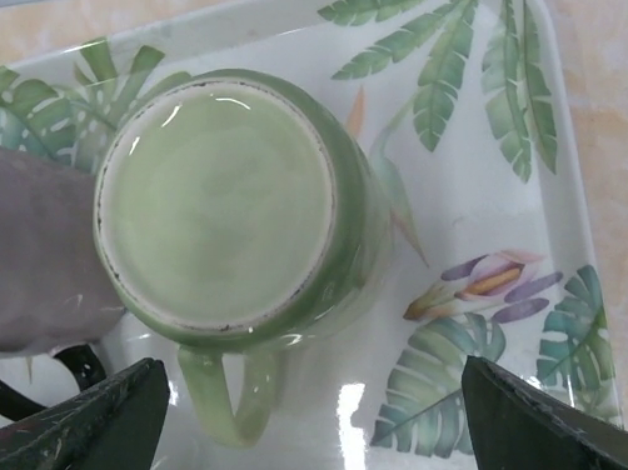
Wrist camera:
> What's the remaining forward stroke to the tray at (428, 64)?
Approx. 5.5 inches.
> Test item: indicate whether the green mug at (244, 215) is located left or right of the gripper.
Left.
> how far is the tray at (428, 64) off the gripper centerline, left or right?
1.8 inches to the right.
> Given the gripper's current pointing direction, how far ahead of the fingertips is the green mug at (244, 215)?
Approx. 1.2 inches.
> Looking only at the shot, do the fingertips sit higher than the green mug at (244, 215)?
No.
